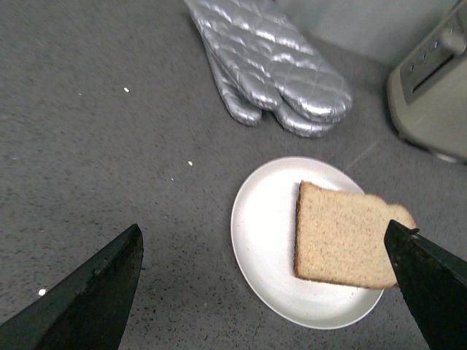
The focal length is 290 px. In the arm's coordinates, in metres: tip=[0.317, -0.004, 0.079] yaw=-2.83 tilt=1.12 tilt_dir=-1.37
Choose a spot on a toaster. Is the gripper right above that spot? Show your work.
Toaster: pixel (427, 85)
Spot straight below the gripper: (188, 314)
Error right in the image ≈ 0.279 m
Error up in the image ≈ 0.280 m
Image right, in the arm's axes = (cos(yaw), sin(yaw)) = (cos(-2.83), sin(-2.83)) = (-0.952, -0.307)
Image up, in the arm's axes = (-sin(yaw), cos(yaw)) = (0.307, -0.952)
Move = error right · image right + error up · image up = 0.279 · (-0.952, -0.307) + 0.280 · (0.307, -0.952) = (-0.180, -0.352) m
Target = tip + move = (0.317, -0.004) + (-0.180, -0.352) = (0.137, -0.356) m
Length of the move = √((-0.180)² + (-0.352)²) = 0.395 m
Lined up (within 0.02 m)? 0.395 ≥ 0.02, so no
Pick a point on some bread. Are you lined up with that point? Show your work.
Bread: pixel (341, 226)
Spot straight below the gripper: (188, 314)
Error right in the image ≈ 0.158 m
Error up in the image ≈ 0.095 m
Image right, in the arm's axes = (cos(yaw), sin(yaw)) = (cos(-2.83), sin(-2.83)) = (-0.952, -0.307)
Image up, in the arm's axes = (-sin(yaw), cos(yaw)) = (0.307, -0.952)
Move = error right · image right + error up · image up = 0.158 · (-0.952, -0.307) + 0.095 · (0.307, -0.952) = (-0.121, -0.139) m
Target = tip + move = (0.317, -0.004) + (-0.121, -0.139) = (0.196, -0.143) m
Length of the move = √((-0.121)² + (-0.139)²) = 0.184 m
Lined up (within 0.02 m)? 0.184 ≥ 0.02, so no
